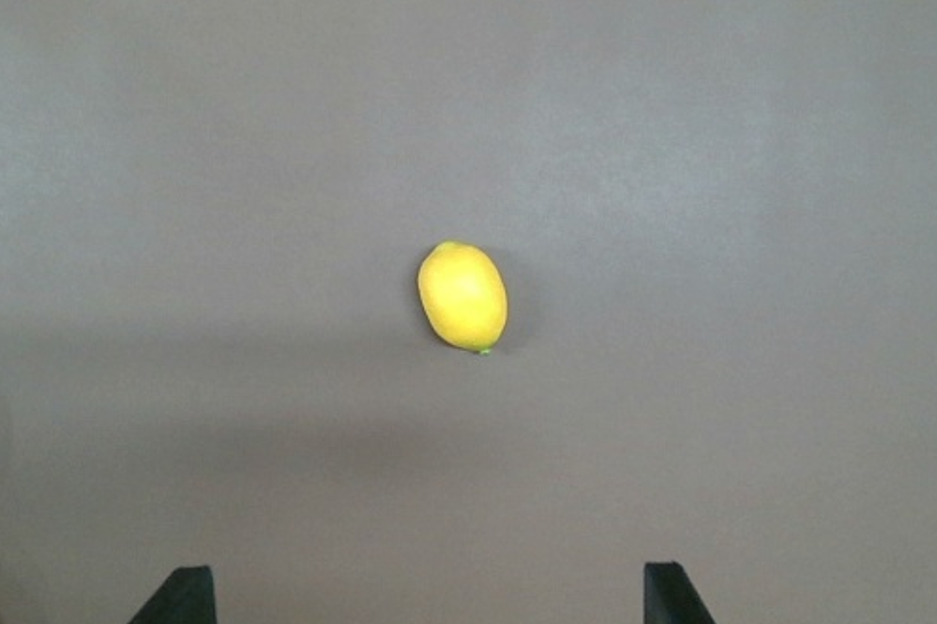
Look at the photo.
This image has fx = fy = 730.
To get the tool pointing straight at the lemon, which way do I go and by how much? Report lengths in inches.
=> 0.0 inches to the right, then 1.3 inches up
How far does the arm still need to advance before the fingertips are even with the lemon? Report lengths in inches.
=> 15.3 inches
